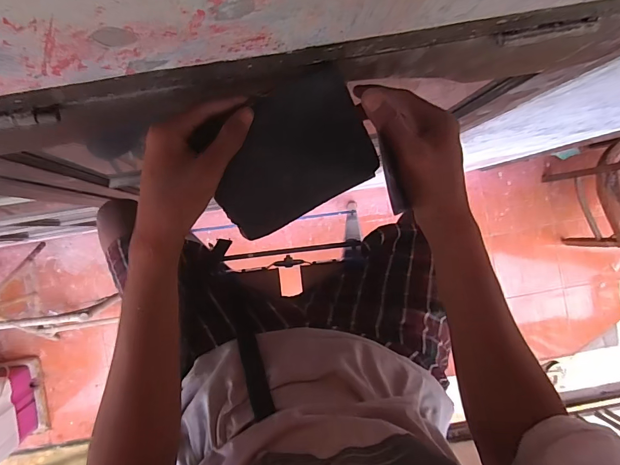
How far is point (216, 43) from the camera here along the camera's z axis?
0.774 ft

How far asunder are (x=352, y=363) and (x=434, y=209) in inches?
8.61

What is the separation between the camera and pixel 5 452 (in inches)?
76.88

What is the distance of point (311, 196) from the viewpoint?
35.3cm

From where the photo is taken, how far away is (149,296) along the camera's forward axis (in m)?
0.30

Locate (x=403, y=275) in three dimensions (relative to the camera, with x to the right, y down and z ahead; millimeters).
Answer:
(134, 63, 585)

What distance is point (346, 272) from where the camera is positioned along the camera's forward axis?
1.990 feet

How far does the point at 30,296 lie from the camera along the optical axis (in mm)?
2119

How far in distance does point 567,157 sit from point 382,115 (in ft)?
8.56

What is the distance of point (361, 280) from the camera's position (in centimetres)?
58.9

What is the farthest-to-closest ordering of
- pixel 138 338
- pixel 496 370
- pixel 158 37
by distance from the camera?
pixel 496 370 > pixel 138 338 > pixel 158 37

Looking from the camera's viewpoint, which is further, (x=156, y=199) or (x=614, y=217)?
(x=614, y=217)

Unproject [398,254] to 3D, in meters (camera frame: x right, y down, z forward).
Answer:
(0.133, 0.034, 0.612)

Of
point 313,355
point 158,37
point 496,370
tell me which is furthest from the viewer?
point 313,355

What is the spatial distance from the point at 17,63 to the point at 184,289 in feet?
1.28

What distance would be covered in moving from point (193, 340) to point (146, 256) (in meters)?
0.25

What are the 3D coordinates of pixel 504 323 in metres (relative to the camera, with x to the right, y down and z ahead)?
(0.163, 0.078, 0.349)

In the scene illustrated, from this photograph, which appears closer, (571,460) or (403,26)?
(403,26)

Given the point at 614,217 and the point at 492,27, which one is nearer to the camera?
the point at 492,27

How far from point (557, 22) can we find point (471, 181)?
2.55m

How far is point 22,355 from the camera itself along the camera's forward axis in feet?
7.12

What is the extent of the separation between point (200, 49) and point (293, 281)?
1.436 feet

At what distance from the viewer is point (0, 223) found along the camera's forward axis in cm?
104.7
